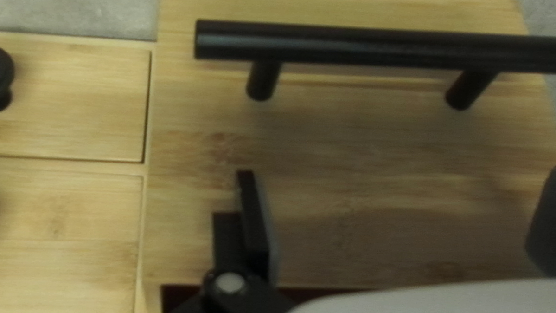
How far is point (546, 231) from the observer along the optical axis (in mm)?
157

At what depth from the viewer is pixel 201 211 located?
0.155 meters

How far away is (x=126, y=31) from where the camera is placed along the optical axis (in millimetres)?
271

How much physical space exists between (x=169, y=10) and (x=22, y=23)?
0.387 feet

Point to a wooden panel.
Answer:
[350, 158]

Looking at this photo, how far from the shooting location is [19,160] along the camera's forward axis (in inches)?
8.61

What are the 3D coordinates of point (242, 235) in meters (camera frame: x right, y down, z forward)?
(-0.009, 0.019, 0.121)

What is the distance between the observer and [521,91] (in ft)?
0.665

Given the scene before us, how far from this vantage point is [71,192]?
21.6 centimetres

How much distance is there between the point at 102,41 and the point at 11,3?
4.8 centimetres

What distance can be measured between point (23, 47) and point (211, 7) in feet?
0.398

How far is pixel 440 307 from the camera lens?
8.2cm

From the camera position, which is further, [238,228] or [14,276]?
[14,276]

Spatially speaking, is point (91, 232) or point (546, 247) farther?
point (91, 232)

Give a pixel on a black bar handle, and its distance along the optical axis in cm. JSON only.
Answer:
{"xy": [378, 46], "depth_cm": 15.9}

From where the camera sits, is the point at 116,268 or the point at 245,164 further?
the point at 116,268

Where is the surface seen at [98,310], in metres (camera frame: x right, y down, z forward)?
(-0.073, 0.063, 0.195)

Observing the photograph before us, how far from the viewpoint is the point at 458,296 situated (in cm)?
8.5

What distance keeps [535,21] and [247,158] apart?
0.209m
